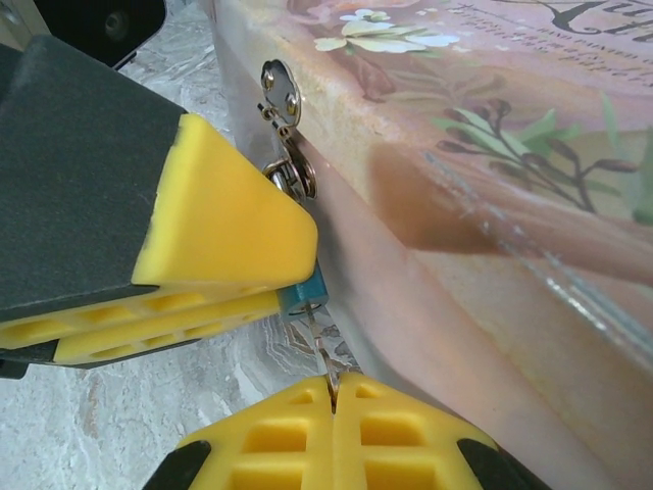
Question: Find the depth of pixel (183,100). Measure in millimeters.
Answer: 395 mm

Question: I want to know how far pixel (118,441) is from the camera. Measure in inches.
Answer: 7.6 in

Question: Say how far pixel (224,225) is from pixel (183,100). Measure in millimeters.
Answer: 373 mm

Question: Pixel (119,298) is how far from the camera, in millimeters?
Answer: 66 mm

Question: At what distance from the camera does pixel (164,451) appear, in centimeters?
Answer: 18.2 cm

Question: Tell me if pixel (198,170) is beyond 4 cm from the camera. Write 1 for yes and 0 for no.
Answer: 1

